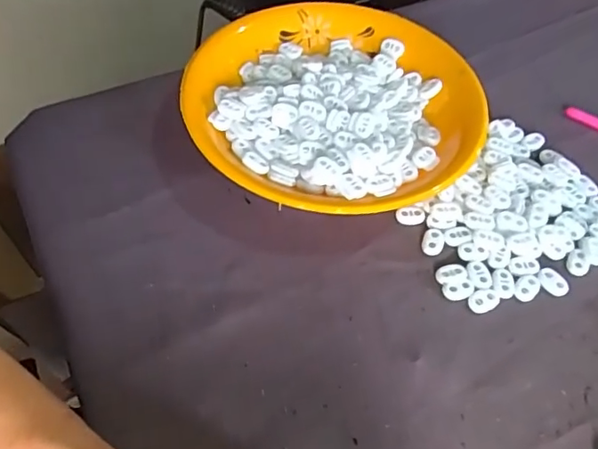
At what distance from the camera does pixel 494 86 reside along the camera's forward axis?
0.524 meters

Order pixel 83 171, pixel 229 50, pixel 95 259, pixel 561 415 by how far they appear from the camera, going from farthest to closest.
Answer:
pixel 229 50, pixel 83 171, pixel 95 259, pixel 561 415

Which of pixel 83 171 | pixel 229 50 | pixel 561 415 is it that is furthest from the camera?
pixel 229 50

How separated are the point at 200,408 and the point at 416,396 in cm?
13.2

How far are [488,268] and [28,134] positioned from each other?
0.385 meters

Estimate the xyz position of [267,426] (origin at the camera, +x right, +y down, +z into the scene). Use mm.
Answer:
(-19, 119, 319)

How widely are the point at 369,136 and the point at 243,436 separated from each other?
0.762 feet

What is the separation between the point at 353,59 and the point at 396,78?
47 millimetres

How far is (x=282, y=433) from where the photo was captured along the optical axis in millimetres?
317

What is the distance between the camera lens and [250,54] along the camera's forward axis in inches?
19.38

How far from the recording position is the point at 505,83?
52.8 cm

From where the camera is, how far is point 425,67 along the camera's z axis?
19.25 inches

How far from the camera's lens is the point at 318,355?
1.138 feet

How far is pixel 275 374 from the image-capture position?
1.110ft

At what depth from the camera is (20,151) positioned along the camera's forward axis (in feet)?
1.439

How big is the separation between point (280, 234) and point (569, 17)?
0.438 meters

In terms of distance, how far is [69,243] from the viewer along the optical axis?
1.241 feet

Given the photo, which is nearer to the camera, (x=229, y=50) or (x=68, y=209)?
(x=68, y=209)

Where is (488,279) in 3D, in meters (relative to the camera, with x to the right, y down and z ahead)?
(0.135, 0.039, 0.385)

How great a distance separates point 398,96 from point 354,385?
0.254 metres

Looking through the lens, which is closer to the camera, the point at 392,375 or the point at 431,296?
the point at 392,375

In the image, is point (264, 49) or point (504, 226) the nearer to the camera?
point (504, 226)

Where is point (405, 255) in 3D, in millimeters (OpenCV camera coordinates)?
(78, 23, 398)
